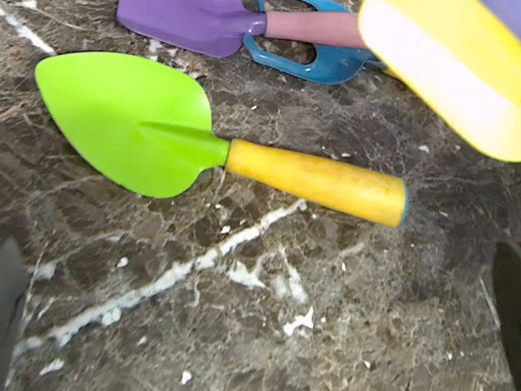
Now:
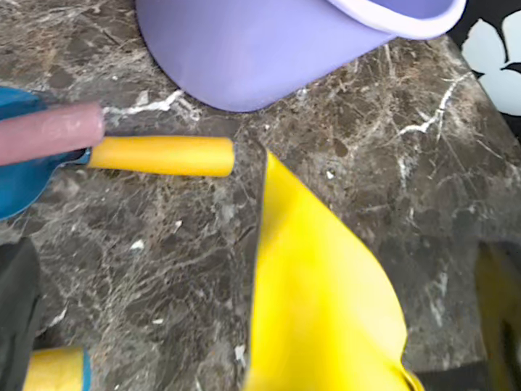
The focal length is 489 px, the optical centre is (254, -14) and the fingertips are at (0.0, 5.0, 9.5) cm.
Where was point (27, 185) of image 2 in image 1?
[341, 69]
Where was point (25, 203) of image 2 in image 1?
[342, 79]
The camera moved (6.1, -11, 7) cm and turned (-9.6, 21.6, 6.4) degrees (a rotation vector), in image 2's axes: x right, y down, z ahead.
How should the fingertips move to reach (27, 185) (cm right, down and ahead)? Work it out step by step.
Match in image 1: (341, 69)
Lens distortion: small
Without the rotation = (341, 69) rotated by (9.6, -21.6, -6.4) degrees = (159, -14)
Shift in y = -14 − 185 = -199 px
Pixels from centre = -14 − (-14) = 0 px
Depth = (focal length × move down − pixels from centre × move ahead) ÷ shift = (489 × (-11) − 0 × 7) ÷ (-199) = (-5379 − 0) ÷ (-199) = -5379 ÷ (-199) = 27.0 cm
Right of the camera ≈ -12.6 cm
Down from the camera ≈ 10.3 cm
Offset = (right, down, depth) − fingertips = (-12.6, 10.3, 27.0) − (0.0, 5.0, 9.5) = (-12.6, 5.3, 17.5) cm
Between the fingers? no
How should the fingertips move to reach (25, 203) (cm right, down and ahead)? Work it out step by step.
Match in image 1: (342, 79)
Lens distortion: small
Without the rotation = (342, 79) rotated by (9.6, -21.6, -6.4) degrees = (161, -5)
Shift in y = -5 − 203 = -208 px
Pixels from centre = -5 − (-14) = 9 px
Depth = (focal length × move down − pixels from centre × move ahead) ÷ shift = (489 × (-11) − 9 × 7) ÷ (-208) = (-5379 − 63) ÷ (-208) = -5442 ÷ (-208) = 26.2 cm
Right of the camera ≈ -12.3 cm
Down from the camera ≈ 10.9 cm
Offset = (right, down, depth) − fingertips = (-12.3, 10.9, 26.2) − (0.0, 5.0, 9.5) = (-12.3, 5.9, 16.7) cm
Between the fingers? no
